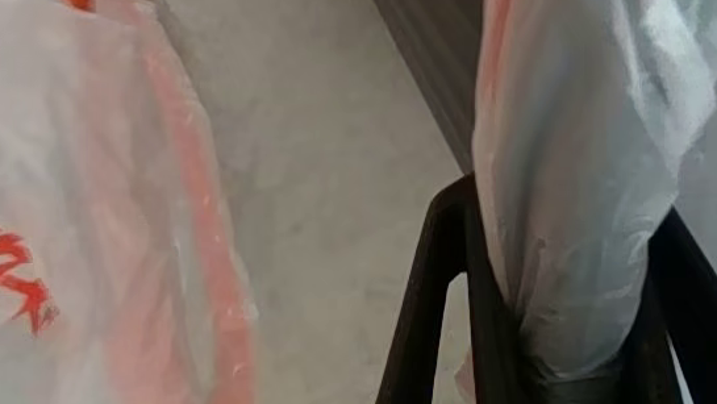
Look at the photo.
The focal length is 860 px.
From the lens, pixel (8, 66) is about 169 millimeters away.
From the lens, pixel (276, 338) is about 407 millimeters away.
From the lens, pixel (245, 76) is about 357 millimeters away.
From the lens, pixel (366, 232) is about 397 millimeters away.
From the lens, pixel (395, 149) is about 382 millimeters away.
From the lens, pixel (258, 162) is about 371 millimeters away.
